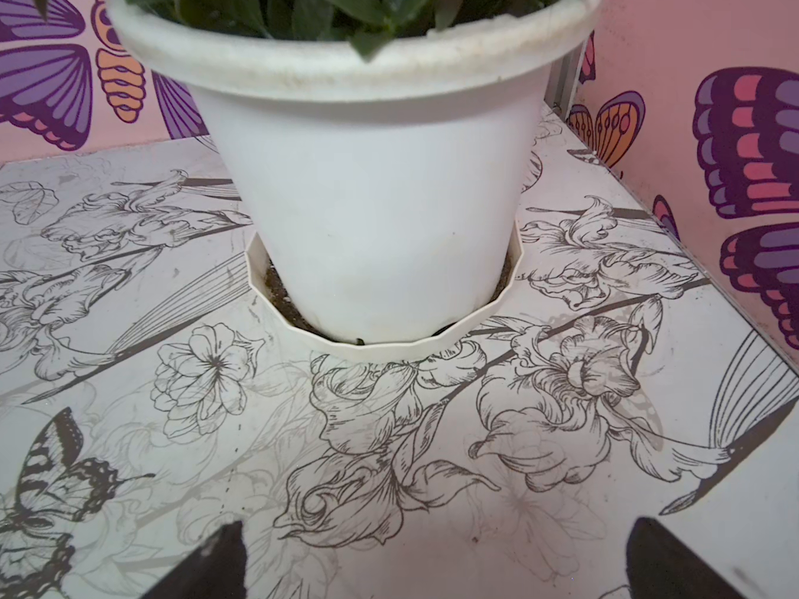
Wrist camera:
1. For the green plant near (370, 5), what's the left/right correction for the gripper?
Left by 18 mm.
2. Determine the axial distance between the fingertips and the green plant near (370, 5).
55 mm.
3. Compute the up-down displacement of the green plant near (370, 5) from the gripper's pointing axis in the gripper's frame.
Up by 109 mm.
